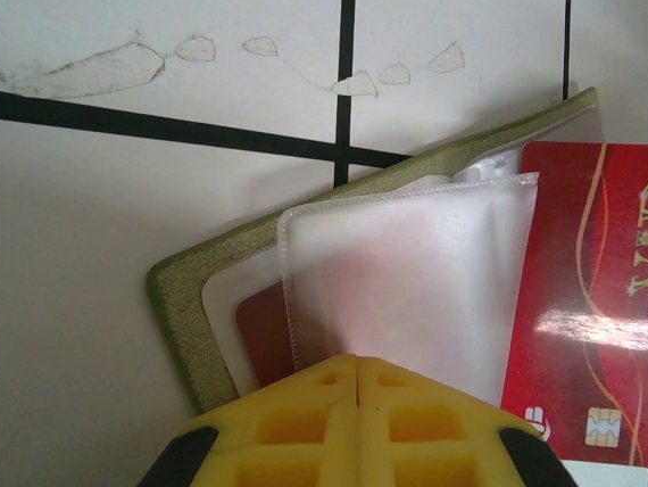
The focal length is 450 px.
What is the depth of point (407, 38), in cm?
11.1
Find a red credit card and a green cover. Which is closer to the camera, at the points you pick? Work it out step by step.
Red credit card: at (611, 389), depth ≈ 11.6 cm
Green cover: at (176, 281), depth ≈ 7.7 cm
Comparison: 7.7 < 11.6
Answer: green cover
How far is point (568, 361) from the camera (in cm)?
11.7
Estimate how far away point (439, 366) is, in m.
0.112
